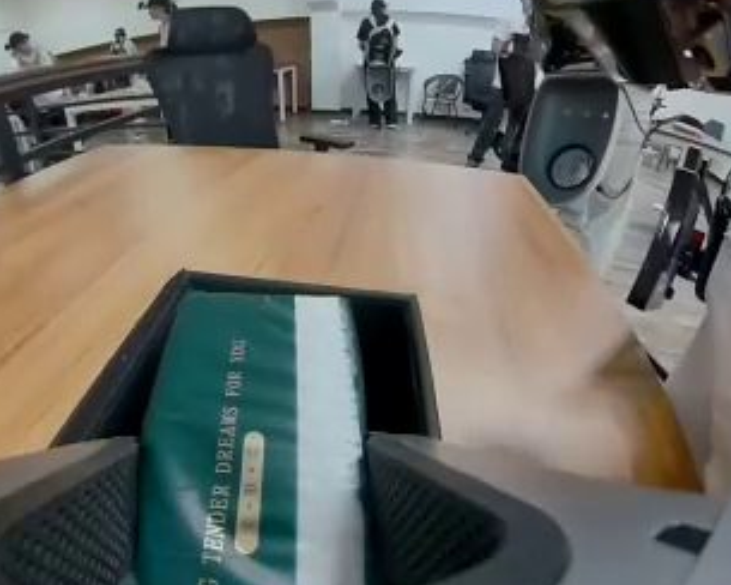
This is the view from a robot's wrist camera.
The range from the camera to the dark green packet seen at (240, 533) is 3in.
Depth comparison of point (137, 356) and the black open container seen at (379, 334): the farther is the black open container seen at (379, 334).
Given point (463, 415) and point (394, 190), the farther one from the lens is point (394, 190).
In this image, the depth of point (99, 308) is roughly 10in.
Along the camera's viewing axis, point (204, 8) is 38in out.
The camera depth at point (327, 56) is 169in.
The real-world distance between point (394, 190) and point (463, 415) is approximately 16in.
The z-distance from the camera to point (118, 1) is 134in.
